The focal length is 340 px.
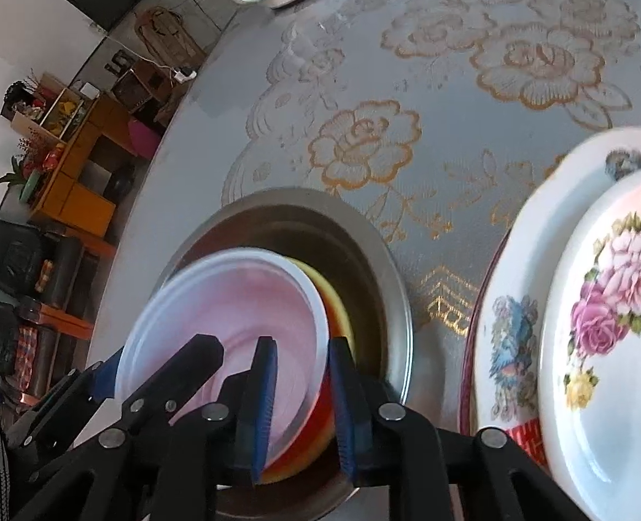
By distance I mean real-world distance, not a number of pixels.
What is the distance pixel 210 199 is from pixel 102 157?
3.03 meters

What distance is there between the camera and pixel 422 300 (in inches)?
6.54

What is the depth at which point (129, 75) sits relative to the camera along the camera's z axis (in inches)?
76.99

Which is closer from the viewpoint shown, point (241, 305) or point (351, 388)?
point (351, 388)

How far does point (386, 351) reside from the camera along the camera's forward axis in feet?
0.37

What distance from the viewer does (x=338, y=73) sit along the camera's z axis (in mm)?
284

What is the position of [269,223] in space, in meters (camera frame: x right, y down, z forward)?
(-0.026, -0.019, 0.169)

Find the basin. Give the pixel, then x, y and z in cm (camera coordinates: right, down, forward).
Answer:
[396, 280], at (2.7, 0.7, 12.0)

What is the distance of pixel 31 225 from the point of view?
1996 millimetres

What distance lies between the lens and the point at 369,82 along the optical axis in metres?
0.26

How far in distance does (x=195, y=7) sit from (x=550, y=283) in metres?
2.29

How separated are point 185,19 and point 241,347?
90.43 inches

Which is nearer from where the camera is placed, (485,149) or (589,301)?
(589,301)

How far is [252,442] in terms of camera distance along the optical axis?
0.07 meters

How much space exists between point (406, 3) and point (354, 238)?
0.32 m

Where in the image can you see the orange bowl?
(307, 429)

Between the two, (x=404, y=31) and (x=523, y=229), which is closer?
(x=523, y=229)

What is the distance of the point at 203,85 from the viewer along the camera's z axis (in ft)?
1.53

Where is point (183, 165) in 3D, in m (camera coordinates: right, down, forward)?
(-0.162, -0.113, 0.370)
